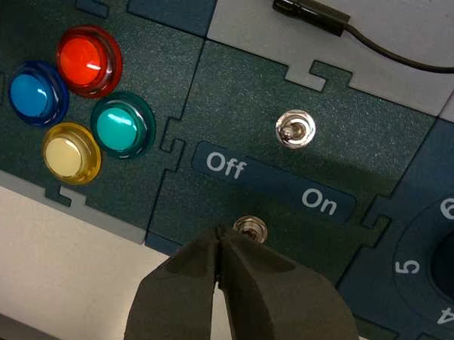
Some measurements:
Q1. Do you know how wide the top switch is? I need it in cm.
A1. I'd estimate 1.7 centimeters.

Q2. Need depth of the top switch from the camera. I need it in cm.
A2. 14.0 centimeters.

